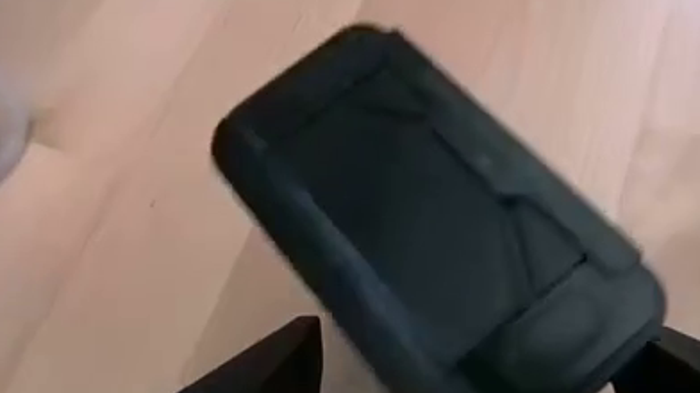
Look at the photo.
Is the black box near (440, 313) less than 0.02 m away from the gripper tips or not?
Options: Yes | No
No

